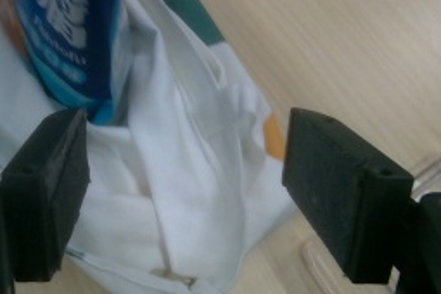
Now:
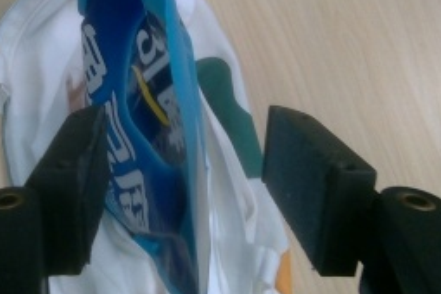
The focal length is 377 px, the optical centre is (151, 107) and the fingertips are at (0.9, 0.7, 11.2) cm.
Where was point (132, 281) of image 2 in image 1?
[106, 178]
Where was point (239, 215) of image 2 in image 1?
[204, 70]
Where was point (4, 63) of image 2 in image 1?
out of view
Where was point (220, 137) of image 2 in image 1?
[164, 9]
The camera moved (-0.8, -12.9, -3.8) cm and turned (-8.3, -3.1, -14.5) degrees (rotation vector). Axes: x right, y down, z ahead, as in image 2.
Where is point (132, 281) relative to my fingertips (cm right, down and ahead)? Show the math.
Match in image 1: (106, 178)
Lens distortion: small
With the camera's turn undone = (106, 178) rotated by (8.3, 3.1, 14.5) degrees = (118, 112)
Disparity in y = 112 - 281 = -169 px
Pixels from centre = 112 - 107 = 5 px
Depth = (focal length · move down - pixels from centre · move ahead) / disparity = (377 · (-12.9) - 5 · (-3.8)) / (-169) = (-4863.3 - (-19)) / (-169) = -4844.3 / (-169) = 28.7 cm
Right of the camera = (x - centre x) · depth / focal length = (132 - 151) · 28.7 / 377 = -1.4 cm
Down from the camera = (y - centre y) · depth / focal length = (281 - 107) · 28.7 / 377 = 13.2 cm
From the fingertips = (right, down, depth) - fingertips = (-1.4, 13.2, 28.7) - (0.9, 0.7, 11.2) = (-2.3, 12.5, 17.5) cm
Is that point where the fingertips would close? no
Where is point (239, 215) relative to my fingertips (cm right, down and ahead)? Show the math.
Match in image 1: (204, 70)
Lens distortion: small
With the camera's turn undone = (204, 70) rotated by (8.3, 3.1, 14.5) degrees = (241, 31)
Disparity in y = 31 - 215 = -184 px
Pixels from centre = 31 - 107 = -76 px
Depth = (focal length · move down - pixels from centre · move ahead) / disparity = (377 · (-12.9) - (-76) · (-3.8)) / (-184) = (-4863.3 - 288.8) / (-184) = -5152.1 / (-184) = 28.0 cm
Right of the camera = (x - centre x) · depth / focal length = (239 - 151) · 28.0 / 377 = 6.5 cm
Down from the camera = (y - centre y) · depth / focal length = (215 - 107) · 28.0 / 377 = 8.0 cm
From the fingertips = (right, down, depth) - fingertips = (6.5, 8.0, 28.0) - (0.9, 0.7, 11.2) = (5.6, 7.3, 16.8) cm
Is that point where the fingertips would close? no
